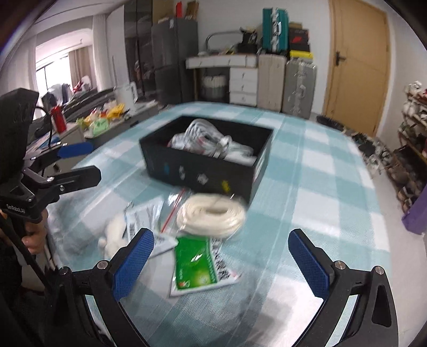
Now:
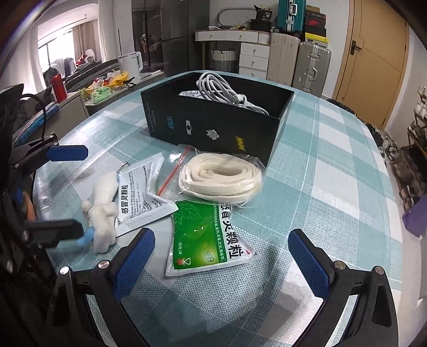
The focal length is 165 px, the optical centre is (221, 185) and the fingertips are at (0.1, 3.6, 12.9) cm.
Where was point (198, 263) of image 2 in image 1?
[196, 285]
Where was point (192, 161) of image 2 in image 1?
[187, 202]
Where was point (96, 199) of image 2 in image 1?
[108, 237]
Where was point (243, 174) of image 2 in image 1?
[228, 213]
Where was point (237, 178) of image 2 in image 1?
[224, 217]
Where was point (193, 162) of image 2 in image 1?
[188, 204]
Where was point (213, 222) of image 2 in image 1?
[206, 253]
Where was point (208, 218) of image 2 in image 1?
[202, 250]
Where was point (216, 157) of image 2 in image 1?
[206, 199]
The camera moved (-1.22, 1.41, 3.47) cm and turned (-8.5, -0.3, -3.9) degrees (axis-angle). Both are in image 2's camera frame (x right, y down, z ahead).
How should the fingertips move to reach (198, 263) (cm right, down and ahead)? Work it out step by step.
Same point in image 1: (196, 285)
Lens distortion: too large to triangulate
Depth by eye: about 10.7 cm
Right of the camera: about -1.6 cm
Down from the camera: about 5.6 cm
From the fingertips = (right, down, depth) - fingertips = (-1.6, 5.6, 10.7) - (0.1, 3.6, 12.9) = (-1.7, 2.0, -2.2) cm
Between the fingers? maybe
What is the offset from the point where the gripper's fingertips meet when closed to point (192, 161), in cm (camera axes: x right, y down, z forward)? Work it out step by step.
Same point in image 1: (187, 202)
Lens distortion: too large to triangulate
Depth by eye: about 16.8 cm
Right of the camera = (x - centre x) * depth / focal length = (192 - 221) * 16.8 / 165 = -3.0 cm
Down from the camera = (y - centre y) * depth / focal length = (161 - 185) * 16.8 / 165 = -2.4 cm
From the fingertips = (right, down, depth) - fingertips = (-3.0, -2.4, 16.8) - (0.1, 3.6, 12.9) = (-3.1, -6.0, 3.9) cm
Between the fingers? no
